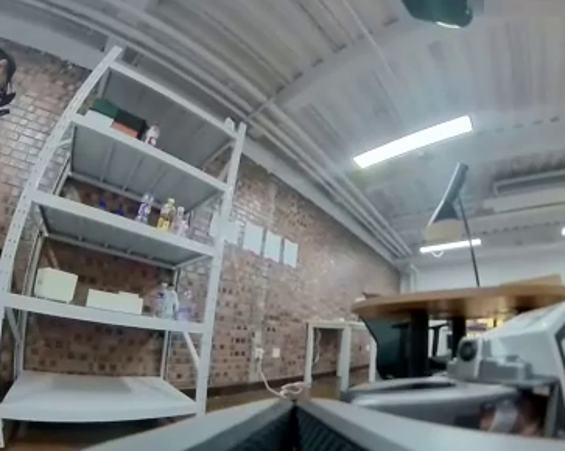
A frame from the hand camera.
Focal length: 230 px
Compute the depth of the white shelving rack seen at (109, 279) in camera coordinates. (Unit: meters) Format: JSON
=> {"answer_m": 1.118}
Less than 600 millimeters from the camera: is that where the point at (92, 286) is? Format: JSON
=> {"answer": false}
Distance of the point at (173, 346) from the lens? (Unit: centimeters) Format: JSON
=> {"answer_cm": 124.4}
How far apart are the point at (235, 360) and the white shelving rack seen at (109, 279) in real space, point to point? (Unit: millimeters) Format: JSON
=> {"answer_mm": 1041}
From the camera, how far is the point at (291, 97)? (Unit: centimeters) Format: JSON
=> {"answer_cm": 182.1}
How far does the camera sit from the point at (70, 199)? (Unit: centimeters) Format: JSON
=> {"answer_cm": 106.5}
